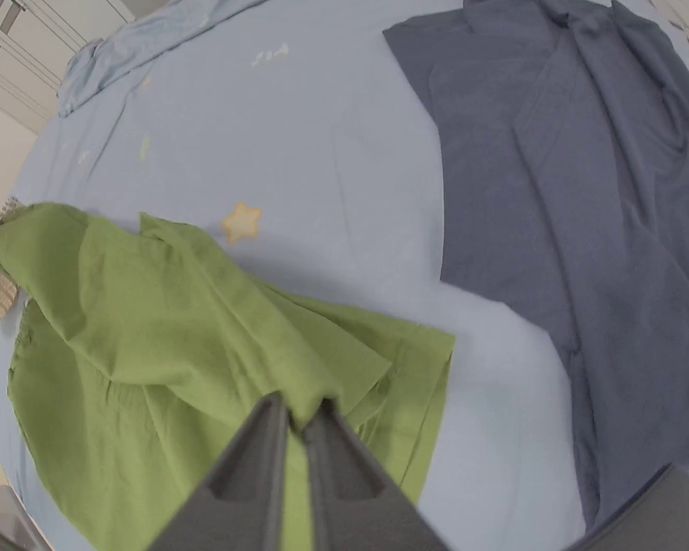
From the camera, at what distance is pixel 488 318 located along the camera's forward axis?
143 mm

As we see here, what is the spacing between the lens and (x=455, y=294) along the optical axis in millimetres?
151

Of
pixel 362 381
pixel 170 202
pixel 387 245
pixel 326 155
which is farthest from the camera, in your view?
pixel 170 202

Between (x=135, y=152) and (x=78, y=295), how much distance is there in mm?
210

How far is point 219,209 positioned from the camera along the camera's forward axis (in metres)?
0.206

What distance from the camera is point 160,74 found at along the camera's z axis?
341 mm

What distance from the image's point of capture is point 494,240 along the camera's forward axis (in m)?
0.146

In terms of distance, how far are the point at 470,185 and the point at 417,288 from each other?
7.4cm

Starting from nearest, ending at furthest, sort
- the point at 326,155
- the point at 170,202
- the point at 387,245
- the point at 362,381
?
the point at 362,381 < the point at 387,245 < the point at 326,155 < the point at 170,202

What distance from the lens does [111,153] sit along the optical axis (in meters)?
0.293

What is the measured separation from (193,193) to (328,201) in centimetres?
13.4

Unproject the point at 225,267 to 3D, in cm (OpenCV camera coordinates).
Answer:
(-6.5, -0.4, 14.1)

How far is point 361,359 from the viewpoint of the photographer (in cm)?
12.6

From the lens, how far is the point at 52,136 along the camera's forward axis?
481 mm

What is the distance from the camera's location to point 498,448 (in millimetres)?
122

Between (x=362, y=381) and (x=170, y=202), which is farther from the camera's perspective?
(x=170, y=202)

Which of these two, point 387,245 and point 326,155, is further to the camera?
point 326,155

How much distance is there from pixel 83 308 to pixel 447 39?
0.429m

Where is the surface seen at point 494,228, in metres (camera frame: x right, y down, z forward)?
(0.086, -0.026, 0.148)

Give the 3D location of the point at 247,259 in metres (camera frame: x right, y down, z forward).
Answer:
(-0.069, -0.011, 0.185)

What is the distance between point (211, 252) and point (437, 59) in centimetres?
24.4

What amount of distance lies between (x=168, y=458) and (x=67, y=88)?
3.826ft
